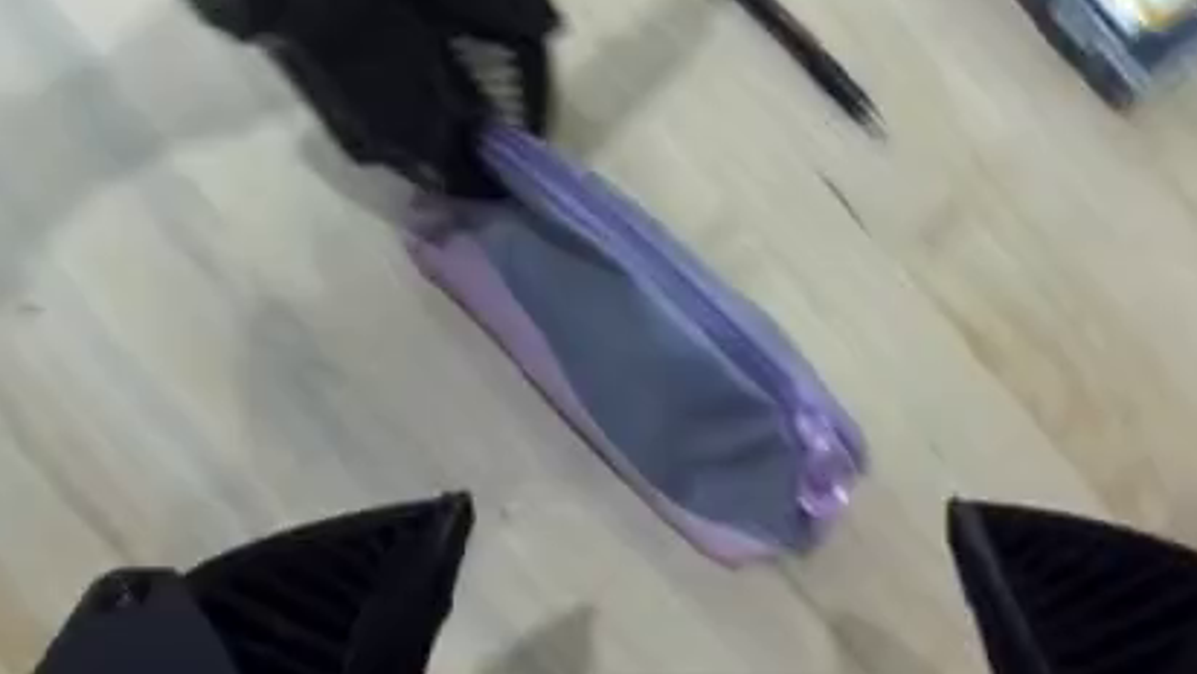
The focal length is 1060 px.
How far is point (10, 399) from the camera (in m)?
0.45
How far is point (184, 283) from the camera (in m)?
0.46
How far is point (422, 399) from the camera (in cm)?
46.2
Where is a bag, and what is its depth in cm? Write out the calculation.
Pixel: (626, 352)
Opposite edges: (493, 204), (826, 524)
Size in pixels = √((826 - 493)² + (524 - 204)²) = 462 px
Real size ≈ 17.9 cm
Depth = focal length · real size / size in pixels = 1060 · 17.9 / 462 = 41.1 cm
